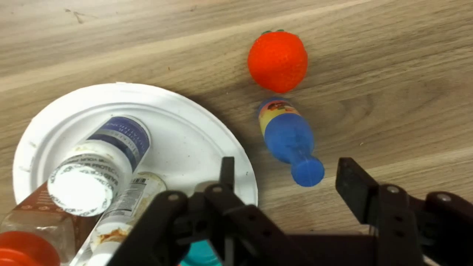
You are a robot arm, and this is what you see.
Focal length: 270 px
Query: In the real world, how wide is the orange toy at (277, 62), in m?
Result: The physical width of the orange toy at (277, 62) comes out to 0.044 metres.
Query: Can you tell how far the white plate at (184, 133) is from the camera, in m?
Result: The z-distance from the camera to the white plate at (184, 133) is 0.244 metres.
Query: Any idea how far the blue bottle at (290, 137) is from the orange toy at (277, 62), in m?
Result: The distance separating the blue bottle at (290, 137) and the orange toy at (277, 62) is roughly 0.055 metres.
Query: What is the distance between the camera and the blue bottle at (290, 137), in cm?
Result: Looking through the camera, the blue bottle at (290, 137) is about 16.8 centimetres away.
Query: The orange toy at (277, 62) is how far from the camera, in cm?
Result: The orange toy at (277, 62) sits 18.7 centimetres from the camera.
